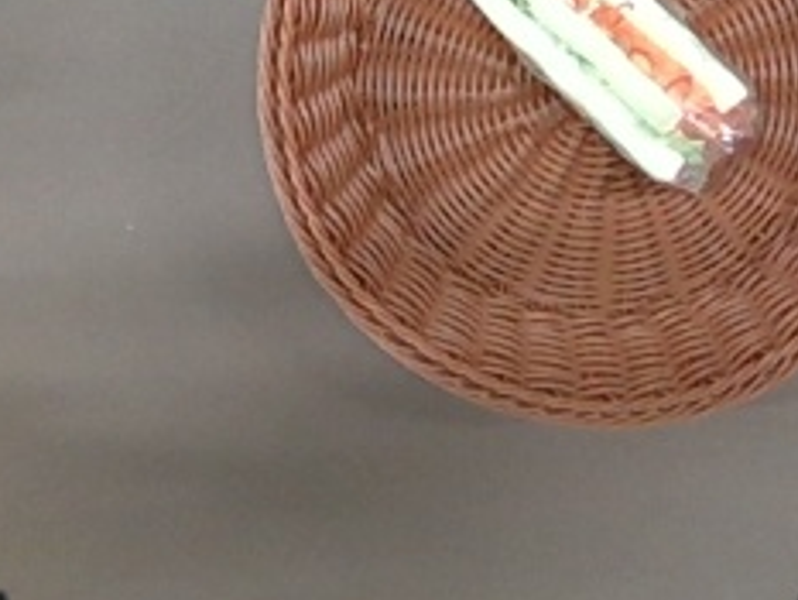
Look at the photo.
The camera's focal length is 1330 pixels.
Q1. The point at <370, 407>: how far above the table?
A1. approximately 0.000 m

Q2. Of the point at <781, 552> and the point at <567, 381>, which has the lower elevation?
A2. the point at <781, 552>

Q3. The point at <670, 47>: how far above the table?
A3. approximately 0.110 m

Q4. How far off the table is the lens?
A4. approximately 0.606 m

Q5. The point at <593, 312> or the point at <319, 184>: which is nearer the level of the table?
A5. the point at <593, 312>

